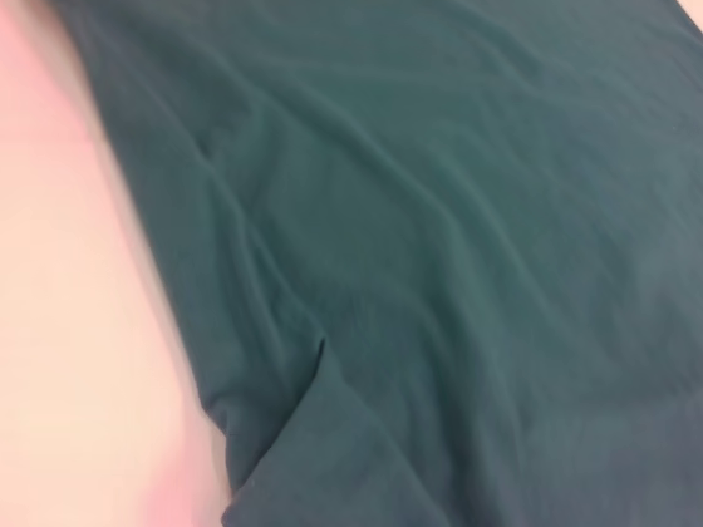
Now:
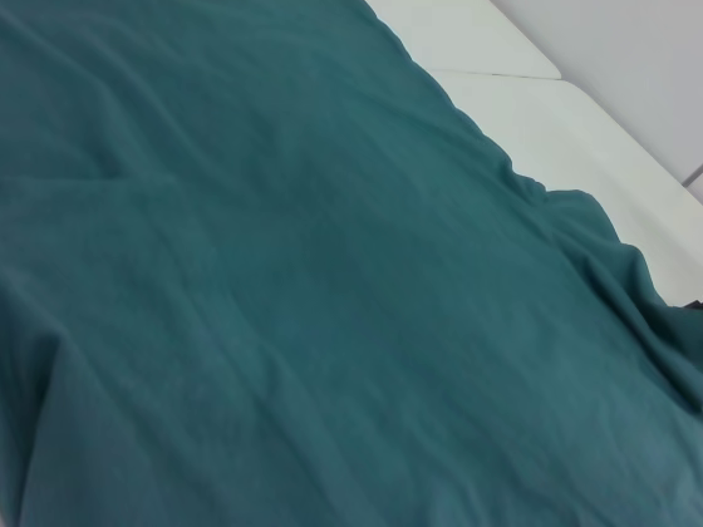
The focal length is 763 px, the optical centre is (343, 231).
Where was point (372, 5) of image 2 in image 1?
out of view
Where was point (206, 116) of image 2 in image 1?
[555, 252]
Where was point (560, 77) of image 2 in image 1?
out of view
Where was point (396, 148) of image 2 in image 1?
out of view
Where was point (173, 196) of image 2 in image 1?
[517, 365]
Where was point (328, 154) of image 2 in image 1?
[695, 302]
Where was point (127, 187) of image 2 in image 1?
[468, 354]
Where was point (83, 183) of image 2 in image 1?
[425, 350]
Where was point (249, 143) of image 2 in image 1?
[602, 289]
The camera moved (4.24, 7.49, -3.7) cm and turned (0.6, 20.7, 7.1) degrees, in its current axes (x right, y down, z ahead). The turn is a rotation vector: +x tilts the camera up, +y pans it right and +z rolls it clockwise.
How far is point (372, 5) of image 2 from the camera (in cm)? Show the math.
Match in image 1: out of view, so can't triangulate
Estimated depth ≈ 71.1 cm
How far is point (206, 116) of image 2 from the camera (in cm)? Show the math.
Match in image 1: (555, 252)
Lens distortion: small
With the camera's turn undone = (555, 252) rotated by (-0.6, -20.7, -7.1) degrees = (276, 251)
Disparity in y = 251 - 116 = 135 px
Pixels from centre = 251 - 231 = 20 px
Depth = (focal length × move down - pixels from centre × move ahead) / disparity = (763 × 7.49 - 20 × (-3.7)) / 135 = (5714.87 - (-74)) / 135 = 5788.87 / 135 = 42.9 cm
